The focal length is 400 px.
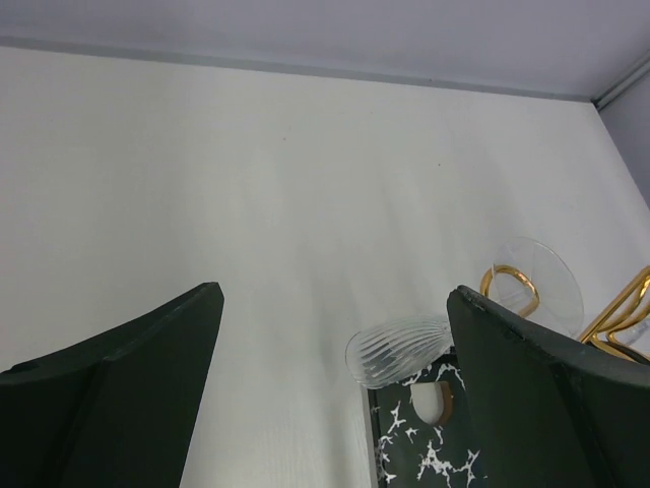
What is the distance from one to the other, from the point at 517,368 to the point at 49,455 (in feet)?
0.31

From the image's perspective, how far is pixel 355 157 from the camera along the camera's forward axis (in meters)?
0.58

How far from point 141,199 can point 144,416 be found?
420 mm

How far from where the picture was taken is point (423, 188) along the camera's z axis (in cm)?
59.2

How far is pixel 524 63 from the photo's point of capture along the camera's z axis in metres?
0.73

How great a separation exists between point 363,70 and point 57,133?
1.507 feet

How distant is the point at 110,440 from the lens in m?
0.08

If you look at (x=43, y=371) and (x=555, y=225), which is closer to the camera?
(x=43, y=371)

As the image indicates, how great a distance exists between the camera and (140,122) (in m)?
0.50

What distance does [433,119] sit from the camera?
662 millimetres

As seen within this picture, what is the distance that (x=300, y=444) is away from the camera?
404 mm

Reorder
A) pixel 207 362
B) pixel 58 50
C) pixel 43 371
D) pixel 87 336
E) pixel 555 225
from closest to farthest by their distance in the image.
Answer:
pixel 43 371 → pixel 207 362 → pixel 87 336 → pixel 58 50 → pixel 555 225

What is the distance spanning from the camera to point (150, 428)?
95 mm

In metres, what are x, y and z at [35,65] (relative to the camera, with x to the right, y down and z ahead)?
(-0.370, -0.224, 0.492)

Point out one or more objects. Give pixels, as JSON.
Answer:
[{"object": "ribbed bowl", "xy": [401, 349]}, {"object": "gold scroll", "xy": [511, 277]}]

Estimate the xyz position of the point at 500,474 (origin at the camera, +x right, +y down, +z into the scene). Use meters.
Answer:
(0.044, 0.060, 0.102)

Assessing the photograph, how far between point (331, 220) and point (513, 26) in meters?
0.46

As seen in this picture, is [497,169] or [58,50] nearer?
[58,50]
